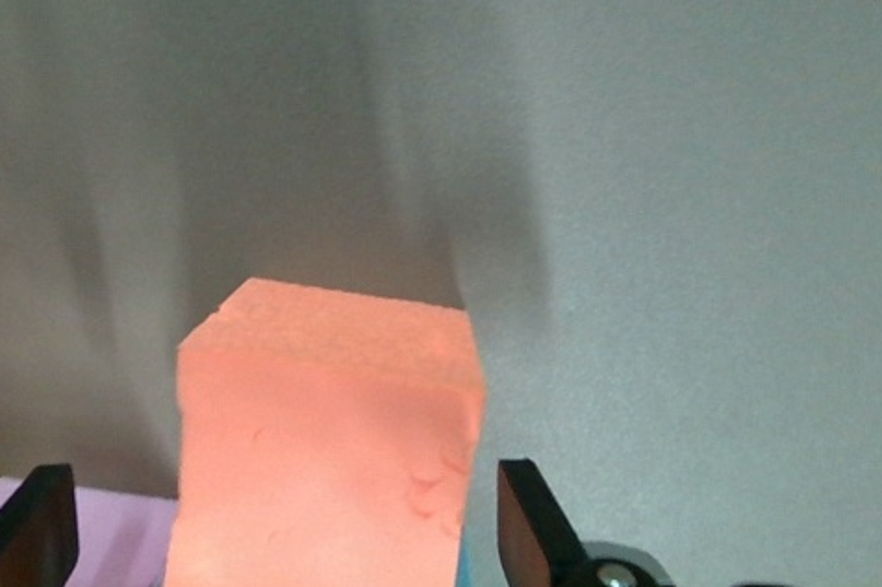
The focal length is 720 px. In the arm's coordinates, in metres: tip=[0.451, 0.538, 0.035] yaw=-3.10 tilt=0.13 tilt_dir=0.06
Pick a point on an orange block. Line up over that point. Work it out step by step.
Orange block: pixel (325, 478)
Spot straight below the gripper: (289, 471)
Error right in the image ≈ 0.011 m
Error up in the image ≈ 0.011 m
Image right, in the arm's axes = (cos(yaw), sin(yaw)) = (cos(-3.10), sin(-3.10)) = (-0.999, -0.042)
Image up, in the arm's axes = (-sin(yaw), cos(yaw)) = (0.042, -0.999)
Move = error right × image right + error up × image up = 0.011 × (-0.999, -0.042) + 0.011 × (0.042, -0.999) = (-0.011, -0.011) m
New position = tip + move = (0.451, 0.538) + (-0.011, -0.011) = (0.440, 0.527) m
Distance to move = √((-0.011)² + (-0.011)²) = 0.016 m
Lined up before moving (within 0.02 m)? 0.016 < 0.02, so yes
